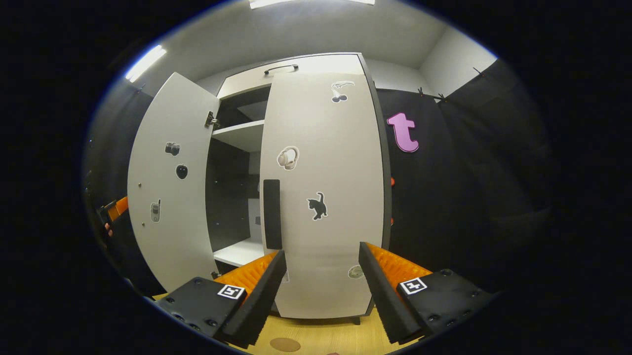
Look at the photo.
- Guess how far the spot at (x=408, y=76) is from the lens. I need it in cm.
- About 124.8 centimeters.
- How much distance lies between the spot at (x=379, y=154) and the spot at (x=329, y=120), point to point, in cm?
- About 14.5 centimeters.
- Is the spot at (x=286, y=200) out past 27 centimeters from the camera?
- Yes.
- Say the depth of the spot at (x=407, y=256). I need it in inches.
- About 29.4 inches.
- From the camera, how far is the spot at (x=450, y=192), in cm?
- About 71.2 centimeters.
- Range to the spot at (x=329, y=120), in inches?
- About 13.4 inches.
